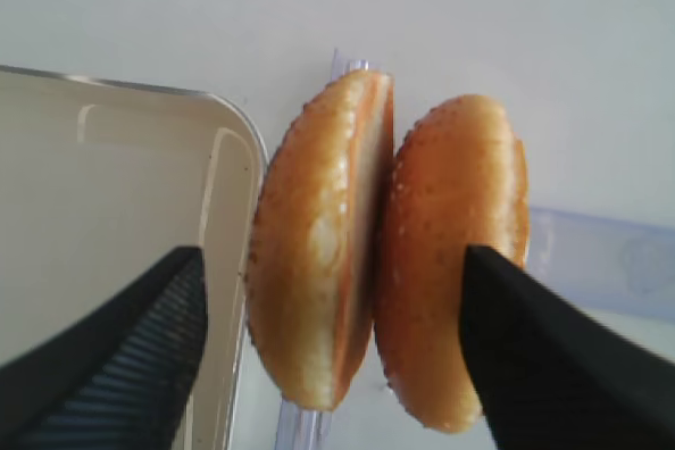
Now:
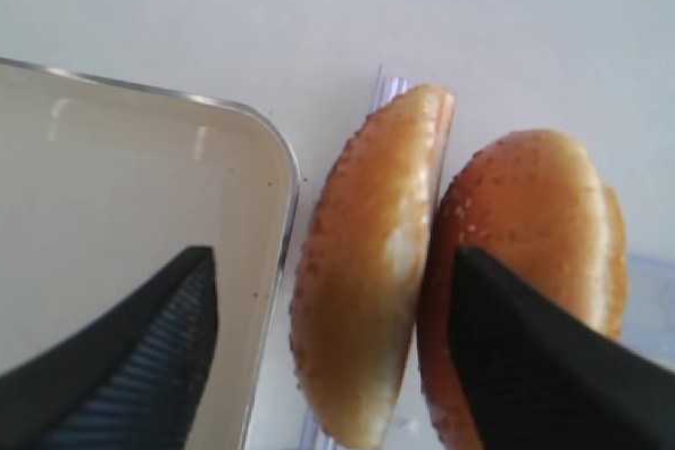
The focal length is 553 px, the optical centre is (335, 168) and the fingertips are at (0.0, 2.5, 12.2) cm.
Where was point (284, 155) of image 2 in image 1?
[254, 141]
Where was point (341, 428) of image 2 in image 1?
[295, 395]
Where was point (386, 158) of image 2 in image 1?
[310, 150]
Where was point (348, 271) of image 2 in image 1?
[280, 259]
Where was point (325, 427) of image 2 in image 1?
[284, 395]
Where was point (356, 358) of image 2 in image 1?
[293, 332]
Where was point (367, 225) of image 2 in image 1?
[293, 216]
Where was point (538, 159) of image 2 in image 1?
[455, 120]
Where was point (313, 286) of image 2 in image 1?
[254, 273]
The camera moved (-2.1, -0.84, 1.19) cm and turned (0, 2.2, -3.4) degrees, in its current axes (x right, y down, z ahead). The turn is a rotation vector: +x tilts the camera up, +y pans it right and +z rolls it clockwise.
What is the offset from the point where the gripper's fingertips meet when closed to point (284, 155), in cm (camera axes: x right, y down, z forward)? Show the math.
In image 1: (254, 141)
Lens distortion: small
Without the rotation = (254, 141) rotated by (0, -2.2, 3.4) degrees = (234, 135)
Parallax in x = 234 - 284 = -50 px
Pixels from centre = 234 - 335 = -101 px
Depth = (focal length * move right - pixels from centre * move ahead) / parallax = (553 * (-2.1) - (-101) * 1.19) / (-50) = (-1161.3 - (-120.19)) / (-50) = -1041.11 / (-50) = 20.8 cm
Right of the camera = (x - centre x) * depth / focal length = (284 - 335) * 20.8 / 553 = -1.9 cm
Down from the camera = (y - centre y) * depth / focal length = (155 - 168) * 20.8 / 553 = -0.5 cm
From the fingertips = (right, down, depth) - fingertips = (-1.9, -0.5, 20.8) - (0.0, 2.5, 12.2) = (-1.9, -3.0, 8.6) cm
If I closed now, would that point be between the fingertips? no
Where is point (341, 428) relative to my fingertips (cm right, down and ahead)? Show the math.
In image 1: (295, 395)
Lens distortion: small
Without the rotation = (295, 395) rotated by (0, -2.2, 3.4) degrees = (260, 392)
Parallax in x = 260 - 341 = -81 px
Pixels from centre = 260 - 335 = -75 px
Depth = (focal length * move right - pixels from centre * move ahead) / parallax = (553 * (-2.1) - (-75) * 1.19) / (-81) = (-1161.3 - (-89.25)) / (-81) = -1072.05 / (-81) = 13.2 cm
Right of the camera = (x - centre x) * depth / focal length = (341 - 335) * 13.2 / 553 = 0.1 cm
Down from the camera = (y - centre y) * depth / focal length = (428 - 168) * 13.2 / 553 = 6.2 cm
From the fingertips = (right, down, depth) - fingertips = (0.1, 6.2, 13.2) - (0.0, 2.5, 12.2) = (0.1, 3.7, 1.0) cm
If I closed now, would that point be between the fingertips? no
